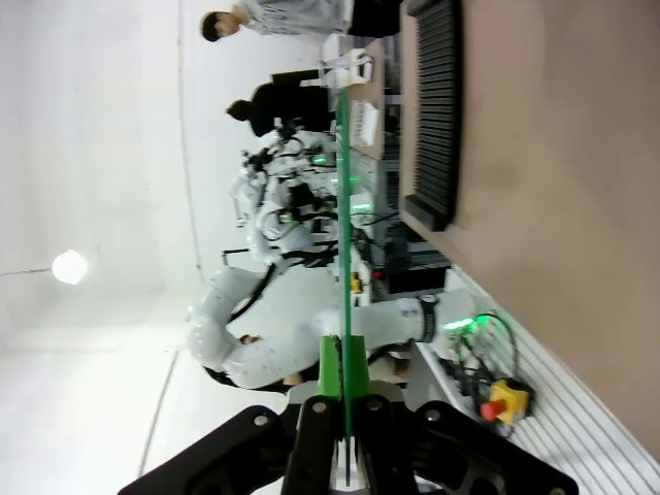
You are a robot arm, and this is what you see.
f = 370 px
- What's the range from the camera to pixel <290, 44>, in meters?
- It's 4.342 meters away.
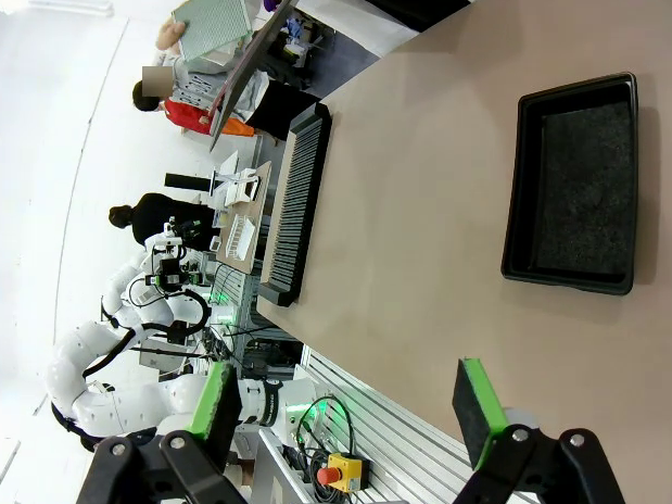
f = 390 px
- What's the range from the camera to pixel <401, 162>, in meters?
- It's 0.598 meters away.
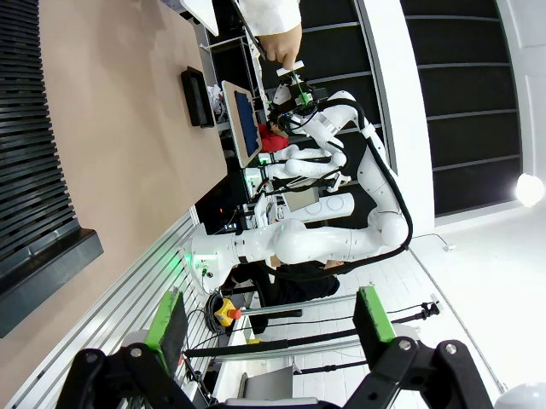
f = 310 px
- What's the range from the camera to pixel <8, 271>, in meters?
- It's 0.198 meters away.
